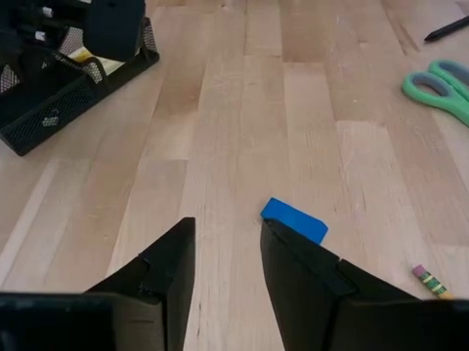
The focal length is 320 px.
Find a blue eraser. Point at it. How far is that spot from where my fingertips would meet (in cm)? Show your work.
Where the fingertips would meet: at (229, 234), depth ≈ 11.0 cm
Blue eraser: at (278, 211), depth ≈ 25.3 cm
Ahead = object depth - fingertip depth = 25.3 - 11.0 = 14.3 cm
Right of the fingertips ≈ 5.3 cm
Down from the fingertips ≈ 0.7 cm
Total distance = √(ahead² + right² + down²) = √(14.3² + 5.3² + 0.7²) = 15.3 cm
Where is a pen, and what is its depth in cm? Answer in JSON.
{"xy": [446, 29], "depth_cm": 38.0}
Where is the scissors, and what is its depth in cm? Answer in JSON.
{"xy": [465, 97], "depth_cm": 30.5}
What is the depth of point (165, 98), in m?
0.358
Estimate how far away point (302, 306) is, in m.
0.073
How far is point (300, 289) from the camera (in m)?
0.074
